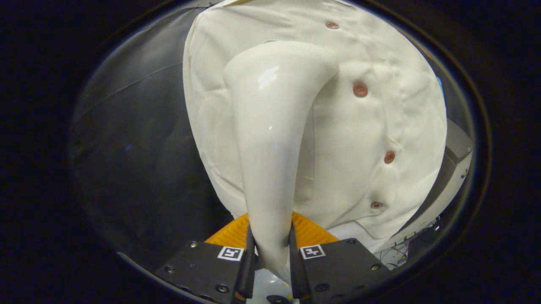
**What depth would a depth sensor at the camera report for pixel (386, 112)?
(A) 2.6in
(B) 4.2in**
(B) 4.2in

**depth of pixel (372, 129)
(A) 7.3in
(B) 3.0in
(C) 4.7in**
(C) 4.7in

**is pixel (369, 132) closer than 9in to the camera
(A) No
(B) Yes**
(B) Yes

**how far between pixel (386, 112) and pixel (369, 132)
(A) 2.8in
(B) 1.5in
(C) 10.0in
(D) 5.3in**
(B) 1.5in

